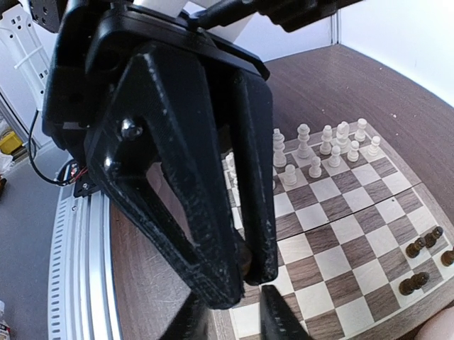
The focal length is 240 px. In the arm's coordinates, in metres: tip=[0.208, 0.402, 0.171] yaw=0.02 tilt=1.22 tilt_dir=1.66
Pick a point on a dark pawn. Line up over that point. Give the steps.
Dark pawn: pixel (413, 248)
Spot straight below the gripper: (234, 296)
Gap right in the image: about 0.162 m
Gap up in the image: about 0.047 m
Image right, in the arm's axes = (cos(yaw), sin(yaw)) = (cos(0.02), sin(0.02)) = (1.000, 0.020)
Image up, in the arm's axes = (-sin(yaw), cos(yaw)) = (-0.020, 1.000)
Move = gap right * image right + gap up * image up = 0.162 * (1.000, 0.020) + 0.047 * (-0.020, 1.000) = (0.161, 0.050) m
Goal = tip + move = (0.208, 0.402) + (0.161, 0.050) = (0.369, 0.452) m
Length of the move = sqrt(0.161^2 + 0.050^2) = 0.169 m
Lined up to begin with (within 0.02 m)? 0.169 >= 0.02, so no
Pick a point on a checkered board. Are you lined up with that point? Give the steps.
Checkered board: pixel (347, 223)
Spot straight below the gripper: (234, 296)
Gap right in the image: about 0.102 m
Gap up in the image: about 0.099 m
Image right, in the arm's axes = (cos(yaw), sin(yaw)) = (cos(0.02), sin(0.02)) = (1.000, 0.020)
Image up, in the arm's axes = (-sin(yaw), cos(yaw)) = (-0.020, 1.000)
Move = gap right * image right + gap up * image up = 0.102 * (1.000, 0.020) + 0.099 * (-0.020, 1.000) = (0.100, 0.101) m
Goal = tip + move = (0.208, 0.402) + (0.100, 0.101) = (0.308, 0.503) m
Length of the move = sqrt(0.100^2 + 0.101^2) = 0.142 m
Lined up (within 0.02 m)? 0.142 >= 0.02, so no
